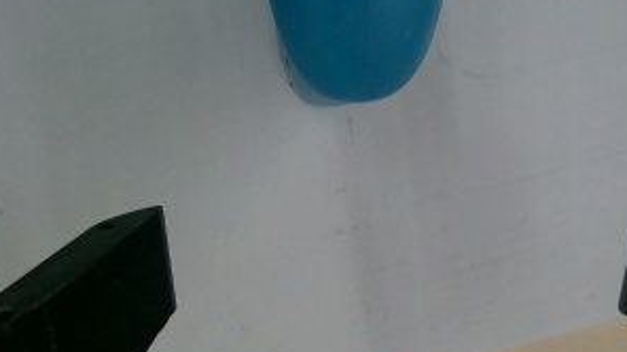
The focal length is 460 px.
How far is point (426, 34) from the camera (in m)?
0.136
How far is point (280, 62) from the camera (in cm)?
27.7
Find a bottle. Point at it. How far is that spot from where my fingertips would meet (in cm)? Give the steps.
Where the fingertips would meet: pixel (388, 230), depth: about 11.2 cm
Bottle: pixel (354, 22), depth: about 12.6 cm
Forward = object depth - fingertip depth = 12.6 - 11.2 = 1.4 cm
Right of the fingertips: about -0.8 cm
Down from the fingertips: about -5.6 cm
Straight-line distance = sqrt(forward^2 + right^2 + down^2) = sqrt(1.4^2 + (-0.8)^2 + (-5.6)^2) = 5.8 cm
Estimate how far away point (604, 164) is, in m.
0.316
